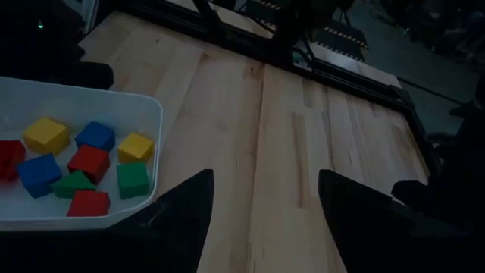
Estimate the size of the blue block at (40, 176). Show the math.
Physical span: about 3.9 cm
Endpoints: (33, 159), (48, 192)
Span in pixels = sqrt((48 - 33)^2 + (192 - 159)^2) = 36 px
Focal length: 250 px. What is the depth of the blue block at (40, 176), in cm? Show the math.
Distance = focal length * physical span / span in pixels = 250 * 3.9 / 36 = 27.1 cm
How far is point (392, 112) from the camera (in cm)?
62.0
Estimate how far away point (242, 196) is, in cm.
34.6
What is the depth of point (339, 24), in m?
3.191
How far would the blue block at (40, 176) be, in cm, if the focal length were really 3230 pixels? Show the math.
Distance = focal length * physical span / span in pixels = 3230 * 3.9 / 36 = 349.9 cm
